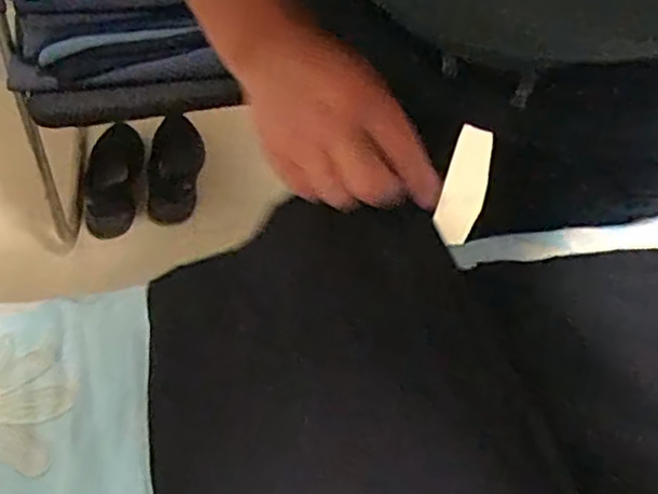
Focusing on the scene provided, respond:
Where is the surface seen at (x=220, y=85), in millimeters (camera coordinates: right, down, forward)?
(-168, -248, 1043)

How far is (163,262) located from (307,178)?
0.972 meters

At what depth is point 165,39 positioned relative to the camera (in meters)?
1.003

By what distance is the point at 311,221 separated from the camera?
532 mm

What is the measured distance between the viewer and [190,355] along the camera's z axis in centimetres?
54.6

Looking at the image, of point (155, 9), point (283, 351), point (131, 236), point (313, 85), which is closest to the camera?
point (313, 85)

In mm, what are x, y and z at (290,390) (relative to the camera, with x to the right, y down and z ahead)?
(-28, 99, 496)

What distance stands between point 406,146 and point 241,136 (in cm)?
102.8

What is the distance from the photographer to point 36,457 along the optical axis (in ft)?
1.760

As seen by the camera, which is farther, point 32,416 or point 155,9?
point 155,9

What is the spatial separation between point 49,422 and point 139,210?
88.0 centimetres

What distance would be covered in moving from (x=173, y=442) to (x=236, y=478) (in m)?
0.063

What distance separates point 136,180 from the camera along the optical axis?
1404mm

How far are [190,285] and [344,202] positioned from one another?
0.171 meters

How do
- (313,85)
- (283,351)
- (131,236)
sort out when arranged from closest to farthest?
1. (313,85)
2. (283,351)
3. (131,236)

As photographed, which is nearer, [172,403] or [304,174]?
[304,174]

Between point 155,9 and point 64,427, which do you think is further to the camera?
point 155,9

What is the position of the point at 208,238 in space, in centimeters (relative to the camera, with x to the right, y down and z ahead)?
(-24.8, -1.7, 141.0)

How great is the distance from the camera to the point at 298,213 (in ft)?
1.780

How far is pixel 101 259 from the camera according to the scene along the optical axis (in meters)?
1.345

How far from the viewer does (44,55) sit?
0.966m

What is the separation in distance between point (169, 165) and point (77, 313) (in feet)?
2.743

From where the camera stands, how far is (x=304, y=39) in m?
0.462
